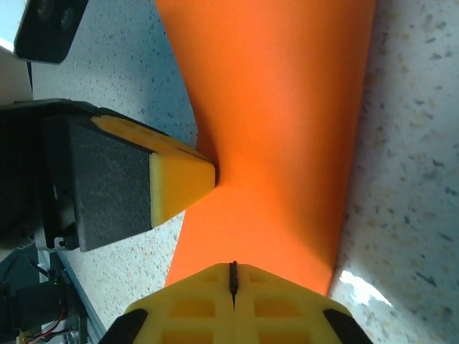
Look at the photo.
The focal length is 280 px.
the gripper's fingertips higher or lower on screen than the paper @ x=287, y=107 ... Lower
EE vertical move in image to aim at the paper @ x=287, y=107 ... Up
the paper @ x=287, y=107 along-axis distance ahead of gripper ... 0.04 m
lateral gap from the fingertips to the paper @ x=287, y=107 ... Right by 0.02 m
